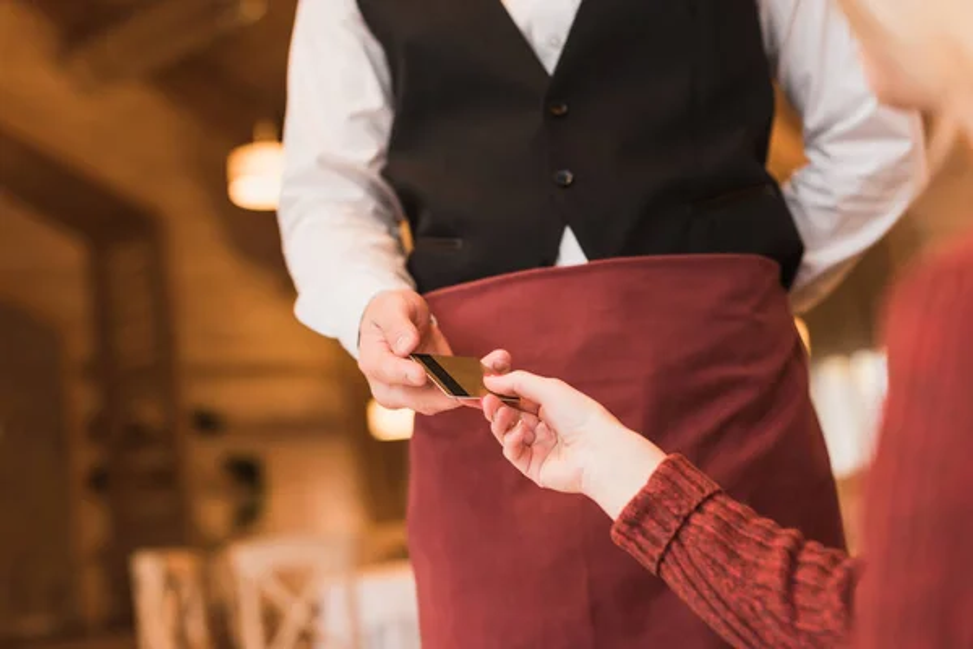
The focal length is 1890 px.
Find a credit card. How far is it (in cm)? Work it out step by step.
Pixel: (459, 377)
Edge pixels: (411, 354), (518, 403)
Size in the image = √((518 - 411)² + (403 - 354)²) = 118 px
True size ≈ 8.7 cm
Depth = focal length × true size / size in the image = 1890 × 8.7 / 118 = 139.3 cm
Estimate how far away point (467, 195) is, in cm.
163.7
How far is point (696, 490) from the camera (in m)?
1.239
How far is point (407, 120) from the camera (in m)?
1.687
